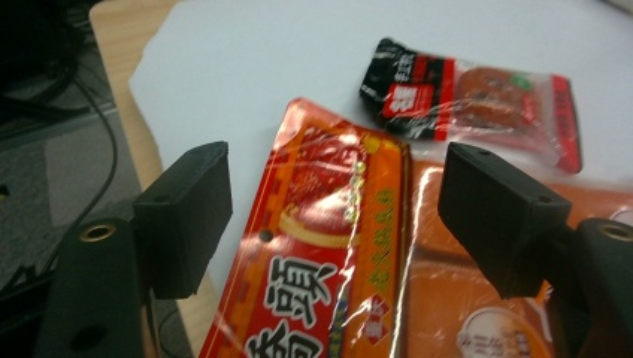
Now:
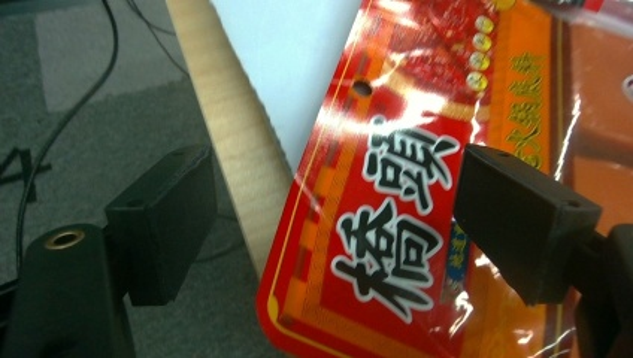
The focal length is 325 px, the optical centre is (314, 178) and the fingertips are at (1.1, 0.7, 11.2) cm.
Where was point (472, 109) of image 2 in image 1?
[348, 238]
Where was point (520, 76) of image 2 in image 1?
[381, 207]
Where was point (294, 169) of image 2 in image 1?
[218, 305]
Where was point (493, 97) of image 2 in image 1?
[363, 226]
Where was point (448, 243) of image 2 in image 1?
[327, 348]
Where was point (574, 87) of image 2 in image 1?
[414, 213]
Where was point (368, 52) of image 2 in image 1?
[269, 209]
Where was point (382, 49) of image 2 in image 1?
[280, 203]
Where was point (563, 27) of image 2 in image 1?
[409, 164]
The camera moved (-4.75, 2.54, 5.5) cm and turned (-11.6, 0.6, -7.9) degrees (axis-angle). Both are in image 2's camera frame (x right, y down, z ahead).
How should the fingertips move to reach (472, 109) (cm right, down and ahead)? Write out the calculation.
Match in image 1: (348, 238)
Lens distortion: small
With the camera's turn undone = (348, 238) rotated by (11.6, -0.6, 7.9) degrees = (340, 175)
Shift in x = 340 - 472 = -132 px
Pixels from centre = 340 - 314 = 26 px
Depth = (focal length * move right - pixels from centre * move ahead) / shift = (325 * (-4.75) - 26 * 5.5) / (-132) = (-1543.75 - 143) / (-132) = -1686.75 / (-132) = 12.8 cm
Right of the camera = (x - centre x) * depth / focal length = (472 - 314) * 12.8 / 325 = 6.2 cm
Down from the camera = (y - centre y) * depth / focal length = (109 - 178) * 12.8 / 325 = -2.7 cm
Offset = (right, down, depth) - fingertips = (6.2, -2.7, 12.8) - (1.1, 0.7, 11.2) = (5.1, -3.4, 1.6) cm
Would closing now pinch that exact spot? no
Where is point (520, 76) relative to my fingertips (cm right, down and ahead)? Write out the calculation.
Match in image 1: (381, 207)
Lens distortion: small
With the camera's turn undone = (381, 207) rotated by (11.6, -0.6, 7.9) degrees = (377, 150)
Shift in x = 377 - 520 = -143 px
Pixels from centre = 377 - 314 = 63 px
Depth = (focal length * move right - pixels from centre * move ahead) / shift = (325 * (-4.75) - 63 * 5.5) / (-143) = (-1543.75 - 346.5) / (-143) = -1890.25 / (-143) = 13.2 cm
Right of the camera = (x - centre x) * depth / focal length = (520 - 314) * 13.2 / 325 = 8.4 cm
Down from the camera = (y - centre y) * depth / focal length = (76 - 178) * 13.2 / 325 = -4.1 cm
Offset = (right, down, depth) - fingertips = (8.4, -4.1, 13.2) - (1.1, 0.7, 11.2) = (7.3, -4.8, 2.0) cm
Would closing now pinch that exact spot? no
